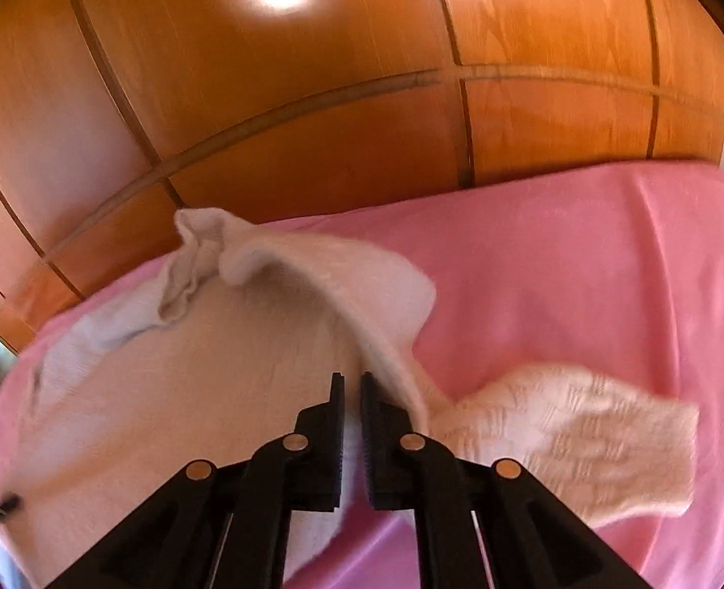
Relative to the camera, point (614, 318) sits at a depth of 19.2 centimetres.
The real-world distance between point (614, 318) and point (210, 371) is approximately 35.0 centimetres.
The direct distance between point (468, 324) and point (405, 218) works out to 14.8 centimetres.
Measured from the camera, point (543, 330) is 20.3 centimetres away.
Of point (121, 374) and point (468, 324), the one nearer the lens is point (468, 324).
